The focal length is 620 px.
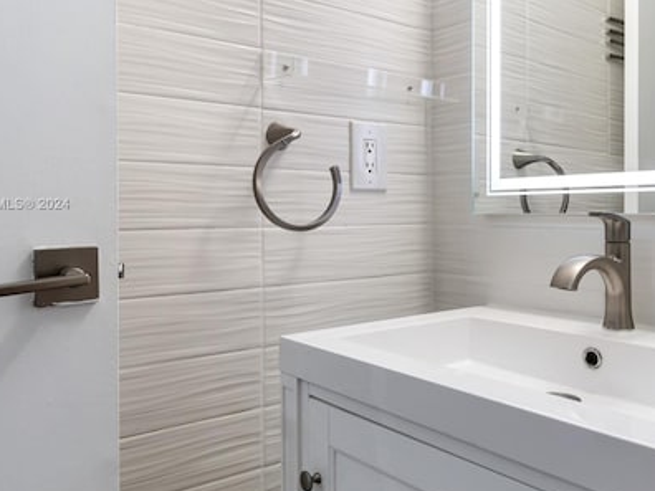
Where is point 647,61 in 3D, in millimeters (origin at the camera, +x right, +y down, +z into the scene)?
(517, -296, 946)

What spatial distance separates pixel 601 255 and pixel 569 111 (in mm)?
284

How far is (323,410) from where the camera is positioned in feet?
2.86

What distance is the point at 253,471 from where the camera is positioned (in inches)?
44.6

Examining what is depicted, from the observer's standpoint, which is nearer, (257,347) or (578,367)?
(578,367)

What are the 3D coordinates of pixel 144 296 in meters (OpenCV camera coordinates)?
(-0.28, 0.08, 1.01)

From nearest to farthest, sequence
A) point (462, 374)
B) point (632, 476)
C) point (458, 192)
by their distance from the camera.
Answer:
point (632, 476) → point (462, 374) → point (458, 192)

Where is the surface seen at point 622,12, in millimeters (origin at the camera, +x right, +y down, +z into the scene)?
(492, -388, 975)

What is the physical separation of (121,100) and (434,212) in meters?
0.68

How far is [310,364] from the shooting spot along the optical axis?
88cm

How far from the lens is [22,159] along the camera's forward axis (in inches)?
33.0

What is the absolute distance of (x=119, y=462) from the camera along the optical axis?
1.00 meters

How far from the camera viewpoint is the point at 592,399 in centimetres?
88

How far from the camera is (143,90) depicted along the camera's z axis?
0.98m

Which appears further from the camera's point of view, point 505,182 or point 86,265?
point 505,182

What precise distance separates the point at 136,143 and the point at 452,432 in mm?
639

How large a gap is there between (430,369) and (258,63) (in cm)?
63

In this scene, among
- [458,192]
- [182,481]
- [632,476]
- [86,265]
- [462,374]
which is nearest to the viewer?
[632,476]

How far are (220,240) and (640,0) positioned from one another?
80cm

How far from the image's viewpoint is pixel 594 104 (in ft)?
3.35

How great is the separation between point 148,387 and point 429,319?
18.5 inches

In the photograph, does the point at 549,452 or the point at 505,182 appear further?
the point at 505,182

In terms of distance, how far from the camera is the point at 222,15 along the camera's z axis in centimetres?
105
